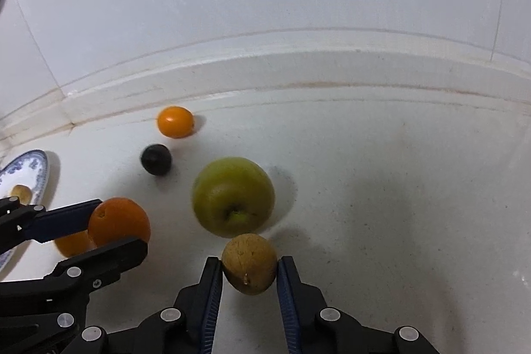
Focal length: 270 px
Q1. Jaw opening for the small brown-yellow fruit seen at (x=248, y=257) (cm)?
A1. around 2.6 centimetres

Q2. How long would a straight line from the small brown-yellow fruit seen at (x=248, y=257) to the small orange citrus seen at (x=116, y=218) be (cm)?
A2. around 7.9 centimetres

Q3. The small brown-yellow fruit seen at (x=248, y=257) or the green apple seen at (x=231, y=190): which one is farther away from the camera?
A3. the green apple

